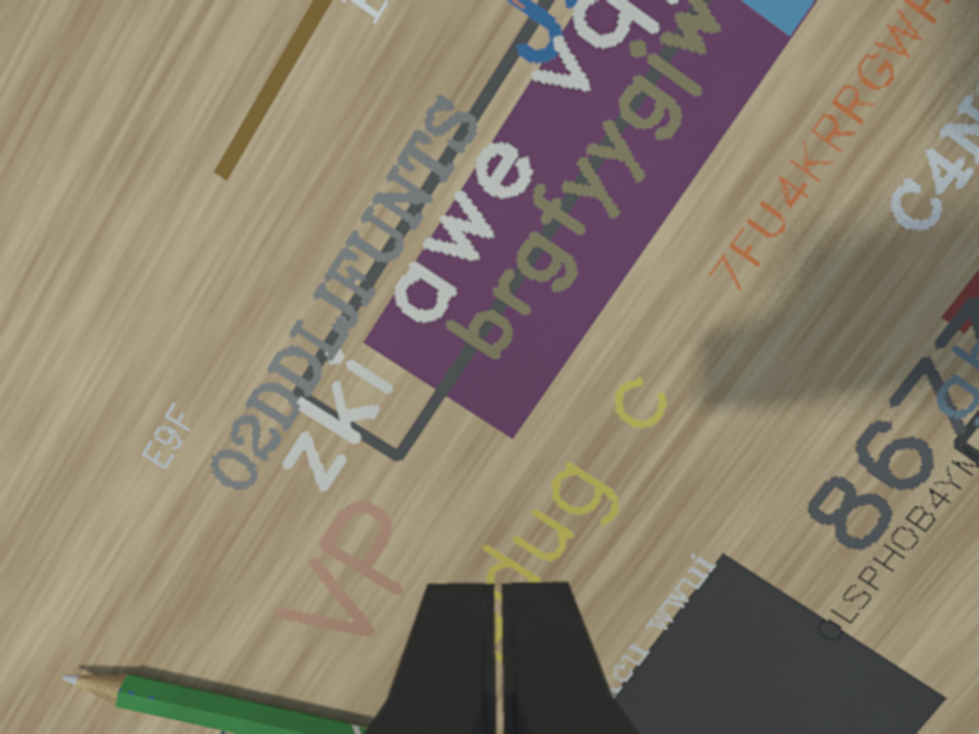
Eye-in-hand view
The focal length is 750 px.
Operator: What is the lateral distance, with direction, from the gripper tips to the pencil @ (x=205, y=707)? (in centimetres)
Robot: That's 8.5 cm left.
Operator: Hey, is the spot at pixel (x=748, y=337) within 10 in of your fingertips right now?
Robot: Yes
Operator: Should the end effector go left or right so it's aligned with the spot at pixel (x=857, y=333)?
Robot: Right, I think.
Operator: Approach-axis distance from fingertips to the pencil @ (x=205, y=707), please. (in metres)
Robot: Approximately 0.108 m.
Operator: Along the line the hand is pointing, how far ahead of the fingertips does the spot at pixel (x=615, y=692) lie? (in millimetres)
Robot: About 117 mm along the axis.
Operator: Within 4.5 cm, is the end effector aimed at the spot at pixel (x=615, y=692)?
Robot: No
